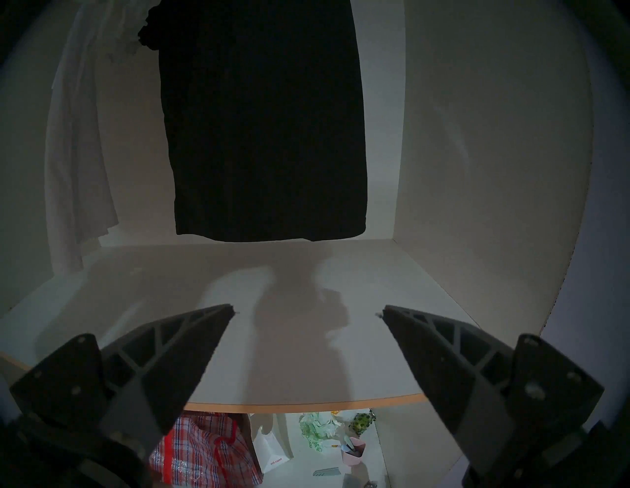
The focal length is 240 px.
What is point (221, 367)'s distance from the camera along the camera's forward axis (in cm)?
31.8

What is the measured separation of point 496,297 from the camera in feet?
1.12

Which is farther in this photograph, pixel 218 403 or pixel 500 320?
pixel 500 320

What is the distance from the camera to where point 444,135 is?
0.46 metres

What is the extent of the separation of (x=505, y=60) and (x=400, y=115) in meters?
0.37

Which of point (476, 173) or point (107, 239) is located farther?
point (107, 239)

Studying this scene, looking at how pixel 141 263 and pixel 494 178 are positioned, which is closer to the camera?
pixel 494 178

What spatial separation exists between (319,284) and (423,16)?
67.2 cm

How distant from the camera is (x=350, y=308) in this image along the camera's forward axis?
0.44 meters

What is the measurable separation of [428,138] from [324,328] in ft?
1.55

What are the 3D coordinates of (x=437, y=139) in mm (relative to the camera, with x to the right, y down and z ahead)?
(272, -222, 484)

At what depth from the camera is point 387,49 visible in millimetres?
558

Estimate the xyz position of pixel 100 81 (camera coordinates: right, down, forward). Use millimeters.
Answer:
(-610, -466, 534)

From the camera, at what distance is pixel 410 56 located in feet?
1.80

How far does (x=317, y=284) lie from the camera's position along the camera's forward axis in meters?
0.52

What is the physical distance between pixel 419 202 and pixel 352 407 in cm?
49.1

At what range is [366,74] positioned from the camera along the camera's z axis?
1.920ft
